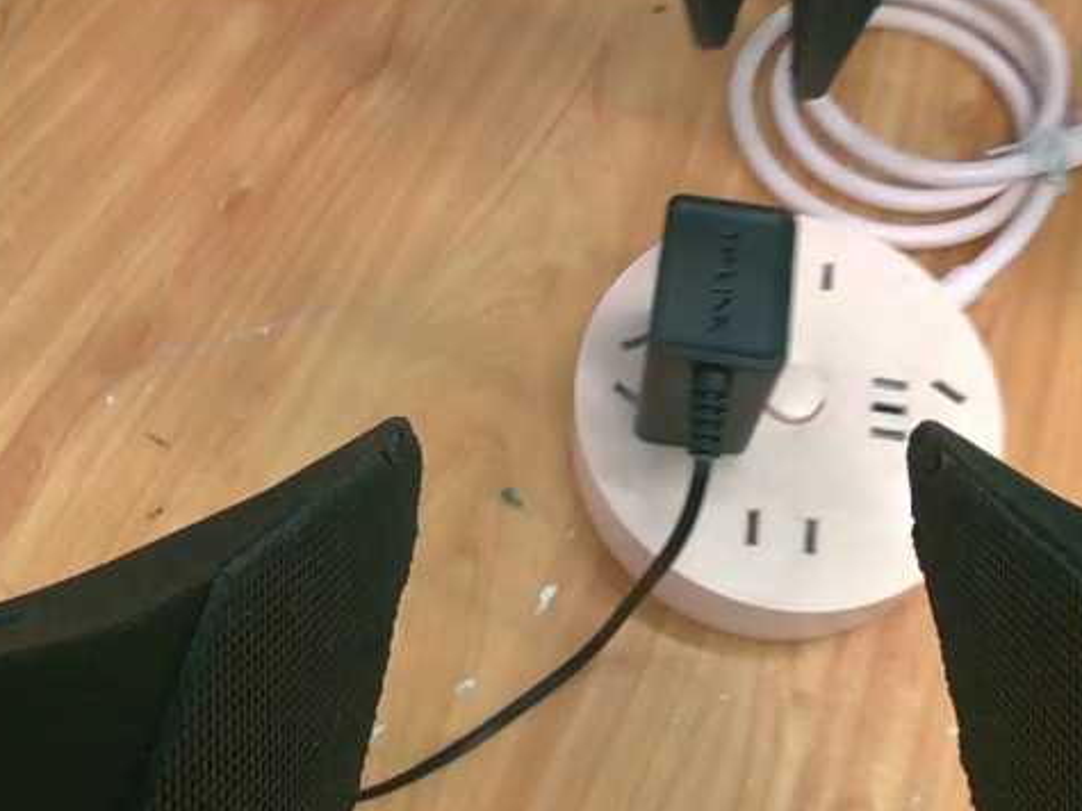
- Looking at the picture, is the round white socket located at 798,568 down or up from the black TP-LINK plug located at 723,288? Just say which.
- down
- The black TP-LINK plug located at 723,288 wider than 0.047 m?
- no
